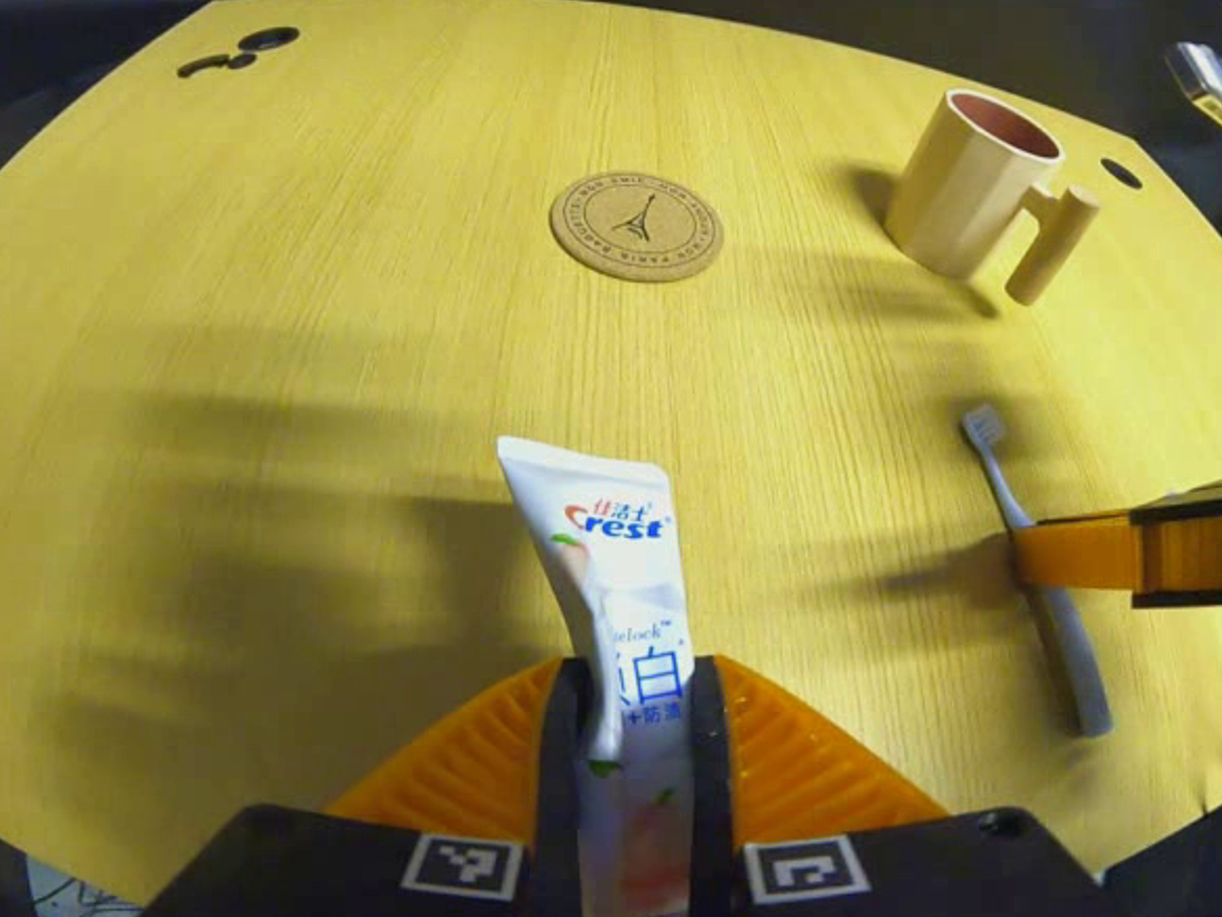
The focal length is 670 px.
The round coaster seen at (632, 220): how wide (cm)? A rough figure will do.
~9 centimetres
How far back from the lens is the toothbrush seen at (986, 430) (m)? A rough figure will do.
~0.29 metres
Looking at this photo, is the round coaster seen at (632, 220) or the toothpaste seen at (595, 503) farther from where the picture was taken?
The round coaster
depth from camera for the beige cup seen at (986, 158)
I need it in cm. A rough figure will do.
~29 centimetres
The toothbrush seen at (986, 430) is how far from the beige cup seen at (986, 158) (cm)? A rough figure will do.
~16 centimetres
